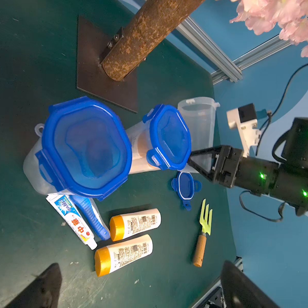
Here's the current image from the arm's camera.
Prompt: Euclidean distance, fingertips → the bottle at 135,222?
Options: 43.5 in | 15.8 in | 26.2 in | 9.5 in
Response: 9.5 in

